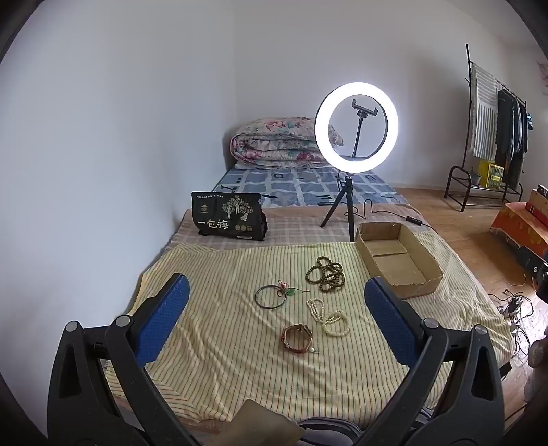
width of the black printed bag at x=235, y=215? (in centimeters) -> Roughly 13.9 centimeters.
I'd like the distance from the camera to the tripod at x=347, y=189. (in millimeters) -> Estimated at 611 millimeters.
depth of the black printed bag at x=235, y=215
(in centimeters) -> 63.2 centimeters.
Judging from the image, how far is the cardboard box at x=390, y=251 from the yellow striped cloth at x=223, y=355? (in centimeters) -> The distance is about 52.1 centimeters.
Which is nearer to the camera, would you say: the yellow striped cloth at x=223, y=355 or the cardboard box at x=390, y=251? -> That's the yellow striped cloth.
